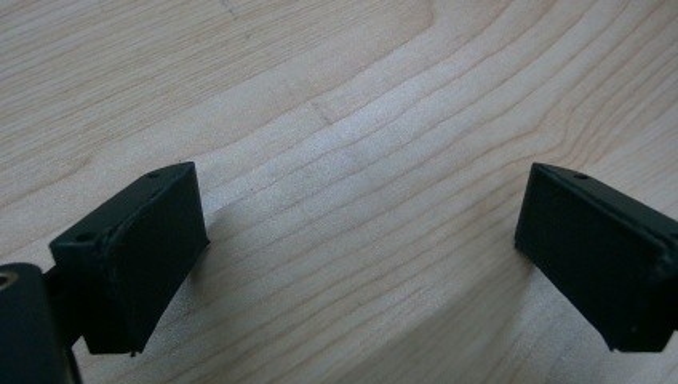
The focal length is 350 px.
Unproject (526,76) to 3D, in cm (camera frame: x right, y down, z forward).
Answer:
(7.0, -4.3, 12.8)

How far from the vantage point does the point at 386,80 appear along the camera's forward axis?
0.417ft

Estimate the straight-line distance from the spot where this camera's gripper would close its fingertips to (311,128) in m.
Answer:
0.025

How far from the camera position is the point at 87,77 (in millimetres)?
127

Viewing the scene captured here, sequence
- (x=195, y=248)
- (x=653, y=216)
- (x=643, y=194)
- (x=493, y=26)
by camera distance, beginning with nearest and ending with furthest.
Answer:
(x=653, y=216) → (x=195, y=248) → (x=643, y=194) → (x=493, y=26)

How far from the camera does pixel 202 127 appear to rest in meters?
0.120

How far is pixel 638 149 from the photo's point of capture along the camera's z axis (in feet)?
0.382

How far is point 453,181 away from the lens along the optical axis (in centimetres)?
11.2

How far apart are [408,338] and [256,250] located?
0.050 meters

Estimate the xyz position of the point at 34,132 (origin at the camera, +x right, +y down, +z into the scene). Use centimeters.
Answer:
(-10.5, -2.1, 11.9)

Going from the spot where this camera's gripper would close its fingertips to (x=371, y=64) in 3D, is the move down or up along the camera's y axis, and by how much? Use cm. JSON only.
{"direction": "up", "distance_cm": 4.3}

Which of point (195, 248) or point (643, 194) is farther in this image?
point (643, 194)

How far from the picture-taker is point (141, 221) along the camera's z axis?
0.066 metres

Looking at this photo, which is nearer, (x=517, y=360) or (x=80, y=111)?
(x=517, y=360)

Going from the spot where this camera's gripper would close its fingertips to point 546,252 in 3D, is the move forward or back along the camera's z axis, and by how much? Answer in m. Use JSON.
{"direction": "back", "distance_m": 0.025}

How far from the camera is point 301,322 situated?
9.6 centimetres

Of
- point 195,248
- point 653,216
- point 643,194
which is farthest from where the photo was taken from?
point 643,194

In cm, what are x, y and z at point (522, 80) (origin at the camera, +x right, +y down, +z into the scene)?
(6.7, -4.1, 12.7)

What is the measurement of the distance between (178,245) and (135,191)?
1.5 cm

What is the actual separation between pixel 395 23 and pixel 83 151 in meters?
0.123

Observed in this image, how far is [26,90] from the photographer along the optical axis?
4.90 inches

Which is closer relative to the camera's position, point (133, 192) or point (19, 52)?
point (133, 192)

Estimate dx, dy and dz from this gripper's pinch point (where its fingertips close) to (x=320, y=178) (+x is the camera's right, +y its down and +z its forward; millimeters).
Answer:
(-11, 0, 5)

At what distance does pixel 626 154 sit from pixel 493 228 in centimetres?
5.6

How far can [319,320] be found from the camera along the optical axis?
9.6 centimetres

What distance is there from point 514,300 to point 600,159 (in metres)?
0.059
